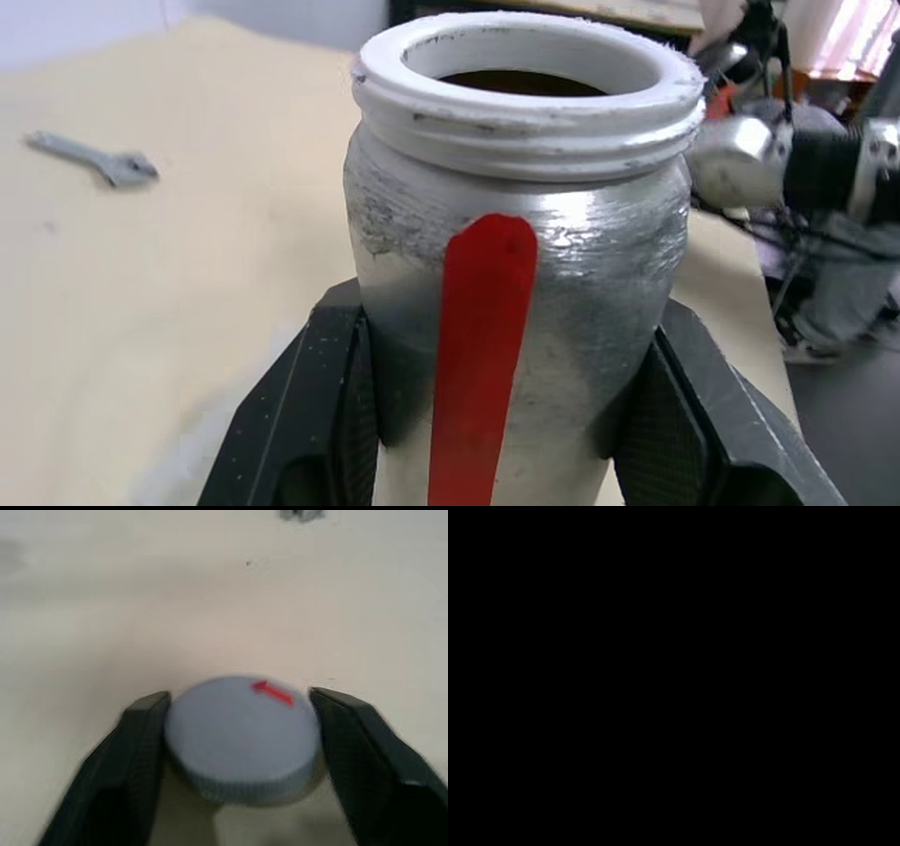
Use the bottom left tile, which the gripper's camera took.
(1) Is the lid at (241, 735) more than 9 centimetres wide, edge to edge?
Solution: No.
